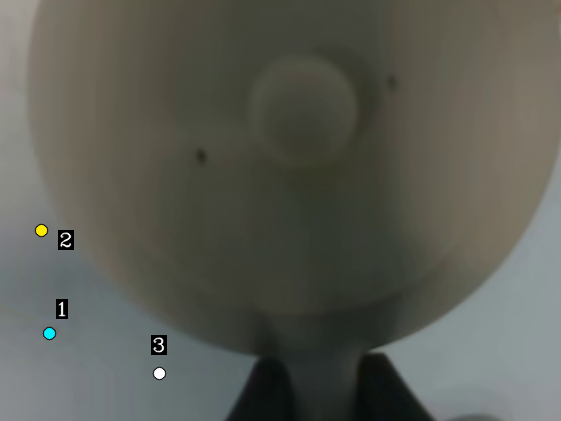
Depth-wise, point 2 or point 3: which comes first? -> point 2
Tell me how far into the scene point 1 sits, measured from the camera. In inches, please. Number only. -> 7.5
